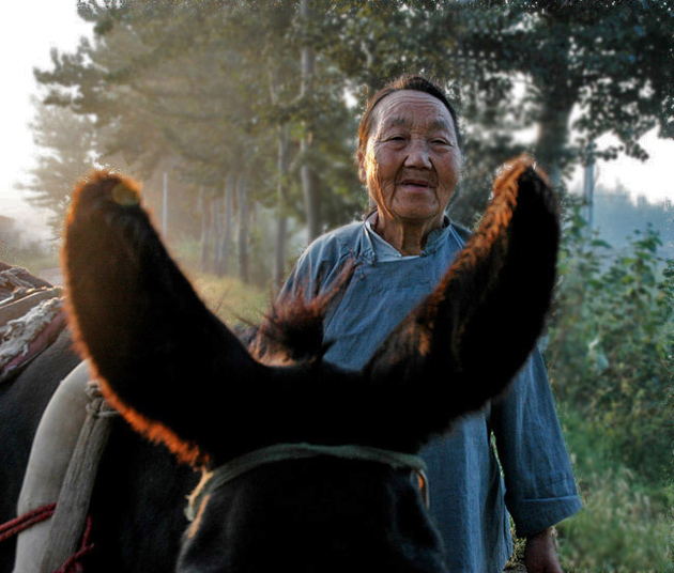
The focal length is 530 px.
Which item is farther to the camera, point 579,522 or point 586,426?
point 586,426

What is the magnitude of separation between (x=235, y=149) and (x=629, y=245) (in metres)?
12.0

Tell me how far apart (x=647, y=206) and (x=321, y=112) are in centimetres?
390

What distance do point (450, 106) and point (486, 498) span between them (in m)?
1.58

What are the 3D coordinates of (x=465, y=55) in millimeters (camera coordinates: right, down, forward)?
(1214, -2181, 4965)

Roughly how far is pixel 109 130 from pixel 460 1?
10980mm

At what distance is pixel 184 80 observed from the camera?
43.2ft

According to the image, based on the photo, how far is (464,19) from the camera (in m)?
4.57

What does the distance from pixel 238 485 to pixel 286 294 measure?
30.5 inches

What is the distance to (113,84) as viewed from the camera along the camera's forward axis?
11.4 metres

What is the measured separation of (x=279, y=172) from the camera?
36.1 ft

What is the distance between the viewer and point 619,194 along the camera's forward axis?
4617mm

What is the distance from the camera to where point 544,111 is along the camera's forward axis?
16.5ft

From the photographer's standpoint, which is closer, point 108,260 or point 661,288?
point 108,260

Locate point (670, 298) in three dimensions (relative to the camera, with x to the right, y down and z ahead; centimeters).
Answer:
(277, 10, 439)

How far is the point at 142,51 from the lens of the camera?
10820mm

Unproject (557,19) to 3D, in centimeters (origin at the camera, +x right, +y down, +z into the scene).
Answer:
(198, -239, 473)

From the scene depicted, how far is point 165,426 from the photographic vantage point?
105 centimetres

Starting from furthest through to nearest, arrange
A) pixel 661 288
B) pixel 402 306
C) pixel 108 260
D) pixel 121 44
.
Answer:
pixel 121 44 > pixel 661 288 > pixel 402 306 > pixel 108 260

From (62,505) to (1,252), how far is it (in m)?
2.31

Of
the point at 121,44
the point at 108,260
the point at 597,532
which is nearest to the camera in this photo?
the point at 108,260

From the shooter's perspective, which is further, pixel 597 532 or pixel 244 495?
pixel 597 532

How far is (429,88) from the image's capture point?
2.14 metres
